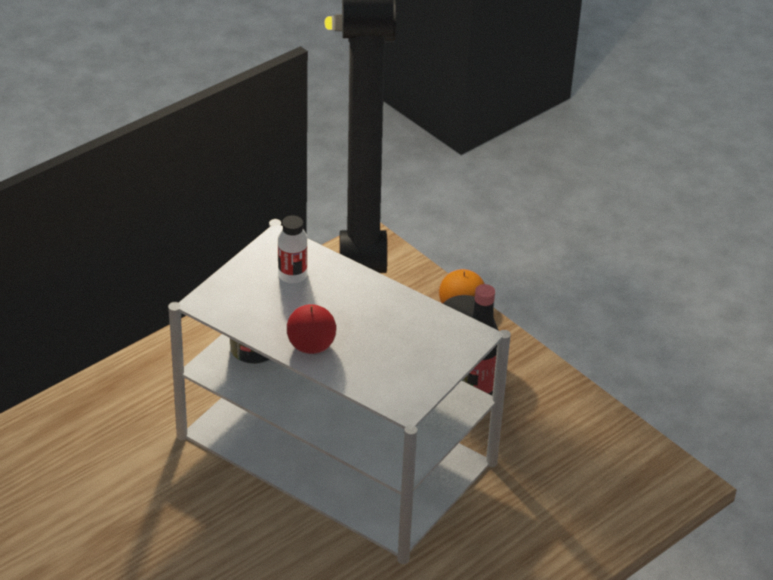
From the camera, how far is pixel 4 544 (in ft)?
8.77

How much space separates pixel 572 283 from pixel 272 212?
942 millimetres

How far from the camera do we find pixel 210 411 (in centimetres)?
288.0

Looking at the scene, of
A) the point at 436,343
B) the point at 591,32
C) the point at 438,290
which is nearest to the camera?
the point at 436,343

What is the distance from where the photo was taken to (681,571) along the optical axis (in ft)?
11.41

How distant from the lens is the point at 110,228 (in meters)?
3.12

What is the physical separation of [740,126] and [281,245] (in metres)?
2.16

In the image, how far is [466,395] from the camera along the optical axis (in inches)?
107.84

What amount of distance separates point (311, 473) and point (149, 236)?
2.053 feet

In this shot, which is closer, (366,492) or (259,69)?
(366,492)

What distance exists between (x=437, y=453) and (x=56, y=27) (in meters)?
2.50

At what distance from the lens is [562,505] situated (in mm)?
2765

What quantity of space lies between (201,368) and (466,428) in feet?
1.34

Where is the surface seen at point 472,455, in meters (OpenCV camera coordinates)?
(0.133, 0.254, 2.828)

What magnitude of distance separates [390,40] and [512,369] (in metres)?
0.56

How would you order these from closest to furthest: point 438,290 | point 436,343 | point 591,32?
point 436,343 → point 438,290 → point 591,32

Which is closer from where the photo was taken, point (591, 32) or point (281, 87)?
point (281, 87)

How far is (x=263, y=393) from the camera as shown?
107.38 inches

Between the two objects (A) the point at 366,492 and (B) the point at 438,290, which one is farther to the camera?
(B) the point at 438,290

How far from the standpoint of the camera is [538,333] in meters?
3.96

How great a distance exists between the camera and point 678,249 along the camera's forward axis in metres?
4.19

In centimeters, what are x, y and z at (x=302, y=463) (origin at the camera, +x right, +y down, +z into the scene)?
(-12.8, 26.3, 280.4)

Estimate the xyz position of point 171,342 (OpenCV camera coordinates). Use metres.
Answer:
(-0.316, 0.077, 2.710)
